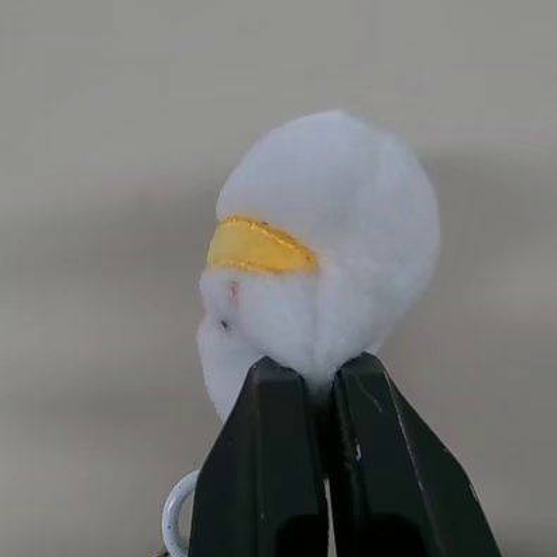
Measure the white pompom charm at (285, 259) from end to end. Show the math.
Actual size ≈ 4.3 cm
Endpoints: (199, 288), (438, 210)
Size in the image = √((438 - 199)² + (288 - 210)²) = 251 px
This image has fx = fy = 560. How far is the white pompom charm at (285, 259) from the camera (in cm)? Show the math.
Depth = focal length × actual size / size in the image = 560 × 4.3 / 251 = 9.6 cm
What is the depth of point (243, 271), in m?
0.090
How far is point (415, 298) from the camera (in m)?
0.093
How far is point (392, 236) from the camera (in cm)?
8.9
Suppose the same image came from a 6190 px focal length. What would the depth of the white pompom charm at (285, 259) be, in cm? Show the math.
Depth = focal length × actual size / size in the image = 6190 × 4.3 / 251 = 106.0 cm
